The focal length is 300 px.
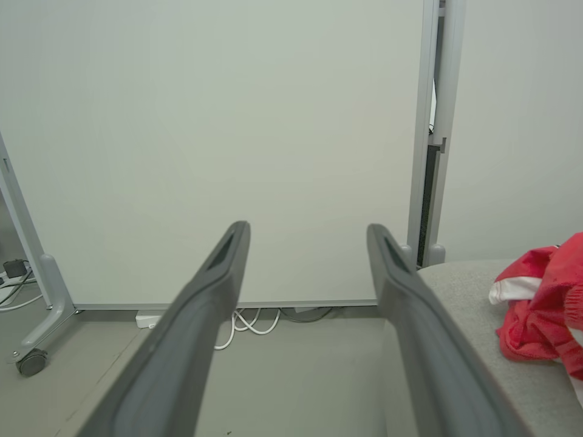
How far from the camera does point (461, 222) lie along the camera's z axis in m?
0.690

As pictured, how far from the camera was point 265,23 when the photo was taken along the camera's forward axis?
0.574 meters

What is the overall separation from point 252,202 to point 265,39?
0.346 m

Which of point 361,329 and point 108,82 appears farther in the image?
point 361,329

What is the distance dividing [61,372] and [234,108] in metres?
0.781

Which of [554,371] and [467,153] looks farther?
[467,153]

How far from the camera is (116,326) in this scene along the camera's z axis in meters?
0.908

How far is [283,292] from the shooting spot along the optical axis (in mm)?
813

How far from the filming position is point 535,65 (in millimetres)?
545

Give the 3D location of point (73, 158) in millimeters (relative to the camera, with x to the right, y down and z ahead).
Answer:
(-515, -143, 719)

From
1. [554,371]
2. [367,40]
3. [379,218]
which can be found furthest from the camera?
[379,218]

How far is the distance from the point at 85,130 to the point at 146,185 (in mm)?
175

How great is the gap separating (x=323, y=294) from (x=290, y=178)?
1.091 feet

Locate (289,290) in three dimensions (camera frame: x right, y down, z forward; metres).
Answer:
(-0.005, 0.196, 0.808)

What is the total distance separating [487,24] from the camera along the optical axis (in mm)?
528

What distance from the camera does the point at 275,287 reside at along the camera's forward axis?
31.84 inches

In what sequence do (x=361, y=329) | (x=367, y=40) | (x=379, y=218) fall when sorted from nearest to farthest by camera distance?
1. (x=367, y=40)
2. (x=379, y=218)
3. (x=361, y=329)

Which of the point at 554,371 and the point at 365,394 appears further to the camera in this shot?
the point at 365,394

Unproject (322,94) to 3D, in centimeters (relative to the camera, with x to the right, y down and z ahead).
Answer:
(6.3, -25.7, 61.3)

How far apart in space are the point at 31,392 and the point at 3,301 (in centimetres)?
53.1

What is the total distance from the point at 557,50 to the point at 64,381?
4.332ft

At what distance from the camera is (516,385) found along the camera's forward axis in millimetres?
245

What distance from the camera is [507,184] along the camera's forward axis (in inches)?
25.32
